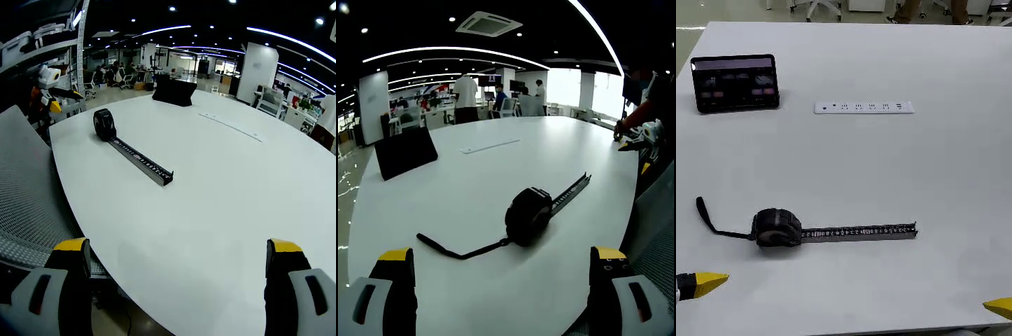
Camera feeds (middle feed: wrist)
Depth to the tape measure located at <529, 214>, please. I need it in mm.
208 mm.

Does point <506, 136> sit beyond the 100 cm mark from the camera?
No.

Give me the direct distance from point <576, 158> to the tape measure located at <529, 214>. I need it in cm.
45.9 cm.

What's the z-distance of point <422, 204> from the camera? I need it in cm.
30.6 cm.

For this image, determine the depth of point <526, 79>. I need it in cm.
670.6 cm.

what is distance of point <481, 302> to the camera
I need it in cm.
13.8 cm.

